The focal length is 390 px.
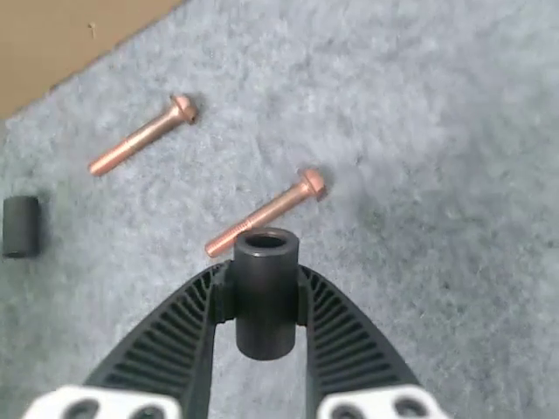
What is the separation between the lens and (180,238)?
0.229 m

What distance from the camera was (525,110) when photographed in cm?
22.1

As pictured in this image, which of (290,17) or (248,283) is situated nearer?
(248,283)

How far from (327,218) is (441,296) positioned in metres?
0.072

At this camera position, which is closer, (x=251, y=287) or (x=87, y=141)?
(x=251, y=287)

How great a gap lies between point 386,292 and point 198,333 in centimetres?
13.5

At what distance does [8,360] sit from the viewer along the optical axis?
224mm

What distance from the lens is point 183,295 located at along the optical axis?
0.106 metres

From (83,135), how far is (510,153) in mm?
256

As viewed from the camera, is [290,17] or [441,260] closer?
[441,260]

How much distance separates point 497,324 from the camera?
0.647ft

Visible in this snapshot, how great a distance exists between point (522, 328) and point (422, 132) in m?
0.114

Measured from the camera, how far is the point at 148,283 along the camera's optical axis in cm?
22.5

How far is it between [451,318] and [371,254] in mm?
50

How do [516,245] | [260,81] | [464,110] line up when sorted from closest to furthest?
1. [516,245]
2. [464,110]
3. [260,81]

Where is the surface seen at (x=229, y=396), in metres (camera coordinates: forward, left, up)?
(0.204, 0.030, -0.097)

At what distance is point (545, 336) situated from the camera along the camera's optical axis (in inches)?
7.59

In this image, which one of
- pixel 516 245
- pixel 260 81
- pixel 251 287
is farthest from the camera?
pixel 260 81

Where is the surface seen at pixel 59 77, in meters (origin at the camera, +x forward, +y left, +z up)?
(0.260, 0.150, 0.087)

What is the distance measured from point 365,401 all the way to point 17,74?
0.896 ft

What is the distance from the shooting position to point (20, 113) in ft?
0.866

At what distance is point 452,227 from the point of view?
8.30 inches

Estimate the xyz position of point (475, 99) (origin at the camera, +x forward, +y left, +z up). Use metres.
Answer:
(0.226, -0.107, 0.063)
